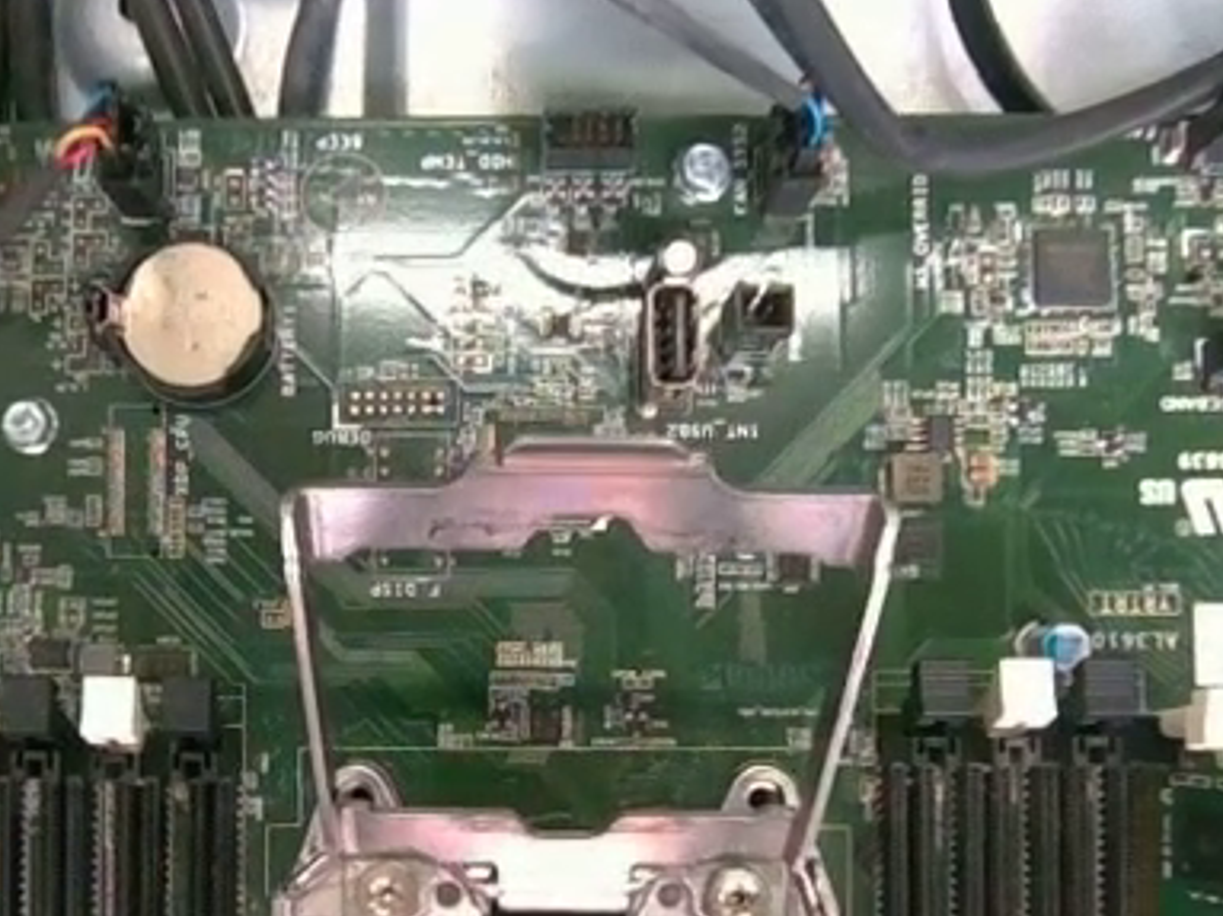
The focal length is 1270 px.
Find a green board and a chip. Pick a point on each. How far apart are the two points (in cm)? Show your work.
Green board: pixel (994, 346), depth ~ 17.6 cm
Chip: pixel (1068, 253), depth ~ 17.6 cm
Difference in the image plane ~ 1.7 cm
Depth difference = 17.6 - 17.6 = 0.0 cm
Straight-line distance = sqrt(difference in the image plane**2 + depth difference**2) = sqrt(1.7**2 + 0.0**2) = 1.7 cm
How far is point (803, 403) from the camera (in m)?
0.176
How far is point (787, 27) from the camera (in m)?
0.141
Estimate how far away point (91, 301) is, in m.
0.172
